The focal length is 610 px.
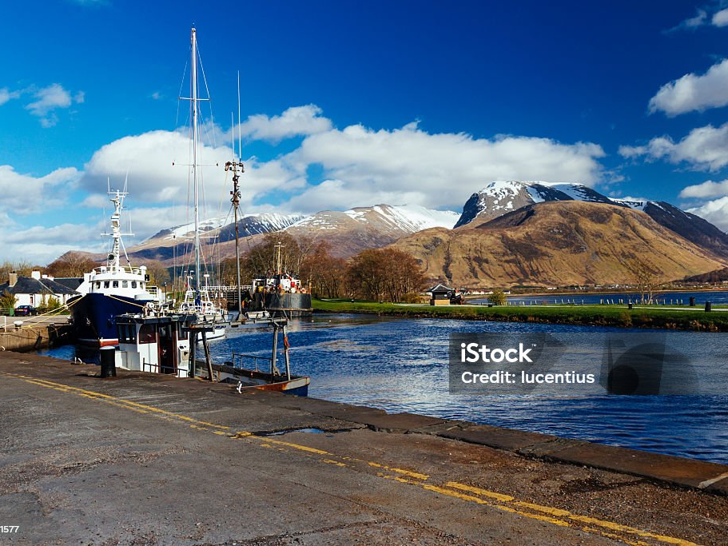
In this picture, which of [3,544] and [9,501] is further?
[9,501]

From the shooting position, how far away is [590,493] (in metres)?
8.71

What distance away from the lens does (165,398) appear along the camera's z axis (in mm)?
18426

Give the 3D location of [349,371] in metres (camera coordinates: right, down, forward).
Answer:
(-0.97, 6.66, 41.01)

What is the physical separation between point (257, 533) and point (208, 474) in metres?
2.96

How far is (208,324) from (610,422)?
1879cm

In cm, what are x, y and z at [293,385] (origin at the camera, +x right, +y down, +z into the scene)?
(-307, 493, 2649)

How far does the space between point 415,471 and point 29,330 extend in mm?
63747

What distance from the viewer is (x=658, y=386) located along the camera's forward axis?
30.8m

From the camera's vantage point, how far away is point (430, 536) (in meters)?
7.30

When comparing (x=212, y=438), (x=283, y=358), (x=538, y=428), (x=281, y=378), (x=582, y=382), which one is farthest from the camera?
(x=283, y=358)

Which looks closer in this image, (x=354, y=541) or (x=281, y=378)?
(x=354, y=541)

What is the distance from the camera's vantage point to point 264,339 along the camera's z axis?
227 feet

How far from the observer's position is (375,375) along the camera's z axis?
38711 millimetres

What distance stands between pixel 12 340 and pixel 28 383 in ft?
137

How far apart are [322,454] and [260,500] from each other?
8.77 feet

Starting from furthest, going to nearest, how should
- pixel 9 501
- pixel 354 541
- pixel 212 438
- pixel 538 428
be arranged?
1. pixel 538 428
2. pixel 212 438
3. pixel 9 501
4. pixel 354 541

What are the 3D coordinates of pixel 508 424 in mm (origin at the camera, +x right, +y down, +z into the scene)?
(5346, 5619, 22359)

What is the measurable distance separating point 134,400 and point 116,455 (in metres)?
7.02

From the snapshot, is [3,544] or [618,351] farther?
[618,351]

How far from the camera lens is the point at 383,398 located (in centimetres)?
2948

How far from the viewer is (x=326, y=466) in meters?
10.5

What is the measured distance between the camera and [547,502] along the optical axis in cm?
834
